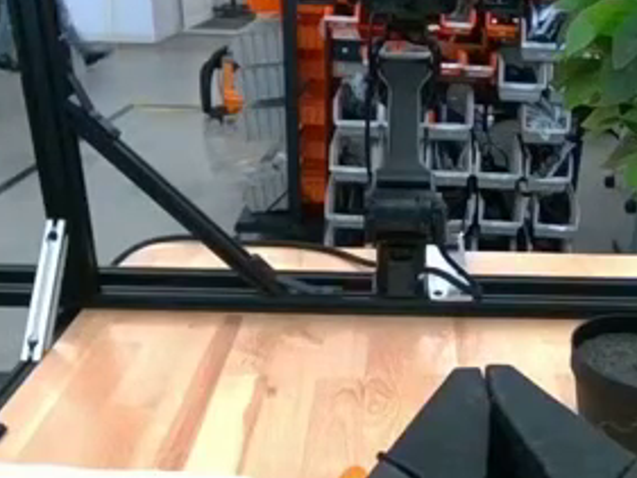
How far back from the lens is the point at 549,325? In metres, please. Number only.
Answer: 0.78
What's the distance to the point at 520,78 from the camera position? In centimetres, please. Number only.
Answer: 210
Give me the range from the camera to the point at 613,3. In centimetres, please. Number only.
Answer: 40
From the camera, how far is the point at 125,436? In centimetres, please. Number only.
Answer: 63
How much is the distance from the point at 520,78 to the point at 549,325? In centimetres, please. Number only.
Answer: 148
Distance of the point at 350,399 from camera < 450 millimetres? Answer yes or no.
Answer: No.
